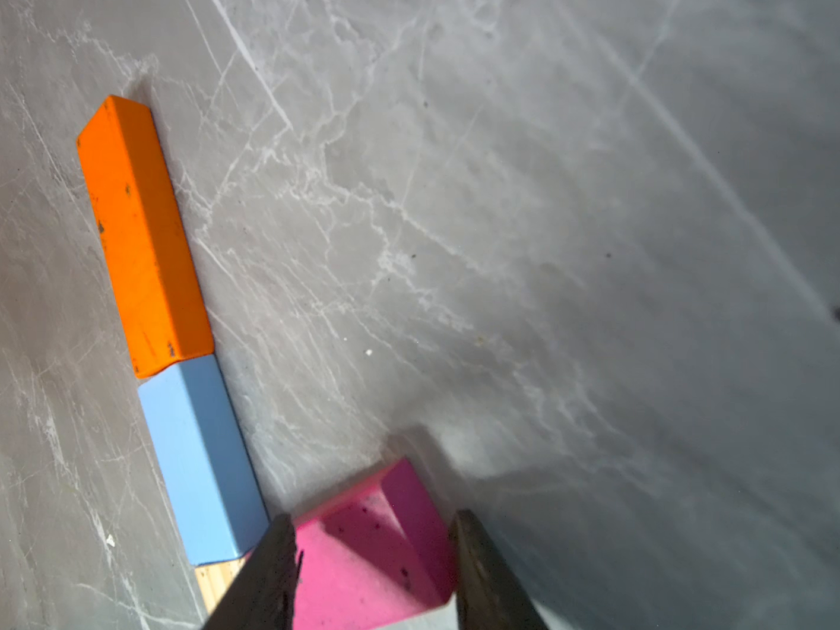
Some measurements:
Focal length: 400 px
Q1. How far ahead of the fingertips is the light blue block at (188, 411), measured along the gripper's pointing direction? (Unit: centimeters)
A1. Roughly 3.7 centimeters ahead of the tips.

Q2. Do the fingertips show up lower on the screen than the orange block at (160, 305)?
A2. Yes.

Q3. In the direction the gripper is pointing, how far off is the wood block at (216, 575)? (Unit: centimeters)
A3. Close to 1.7 centimeters.

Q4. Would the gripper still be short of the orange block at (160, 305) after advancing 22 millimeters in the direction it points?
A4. Yes.

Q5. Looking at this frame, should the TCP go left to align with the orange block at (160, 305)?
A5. Yes.

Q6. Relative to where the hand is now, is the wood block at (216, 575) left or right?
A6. I'd say left.

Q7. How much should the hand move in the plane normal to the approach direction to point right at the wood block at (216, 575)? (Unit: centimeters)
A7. The gripper should go 5.2 centimeters to the left and 4.2 centimeters down.

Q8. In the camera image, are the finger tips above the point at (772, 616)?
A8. Yes.

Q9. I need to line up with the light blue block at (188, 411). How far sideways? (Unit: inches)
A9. About 2.4 inches to the left, I think.

